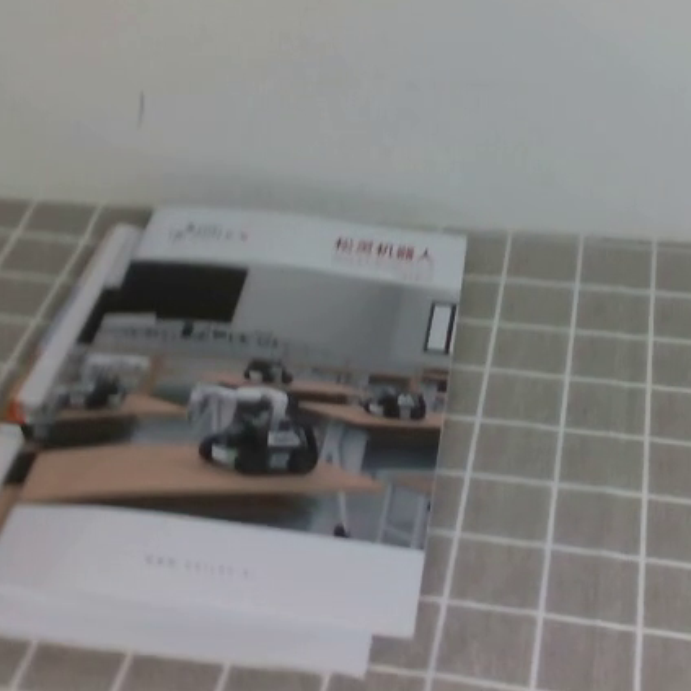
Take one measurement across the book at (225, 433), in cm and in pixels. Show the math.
Physical size: about 23.7 cm
Edge pixels: (9, 406), (435, 461)
Apparent size = sqrt((435 - 9)^2 + (461 - 406)^2) = 430 px
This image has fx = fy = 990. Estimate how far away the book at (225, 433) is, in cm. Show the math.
Distance = focal length * physical size / apparent size = 990 * 23.7 / 430 = 54.6 cm
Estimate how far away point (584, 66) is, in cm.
55.8
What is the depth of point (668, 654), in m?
0.48
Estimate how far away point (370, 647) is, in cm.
47.9
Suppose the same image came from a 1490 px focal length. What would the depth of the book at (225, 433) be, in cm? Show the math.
Distance = focal length * physical size / apparent size = 1490 * 23.7 / 430 = 82.1 cm
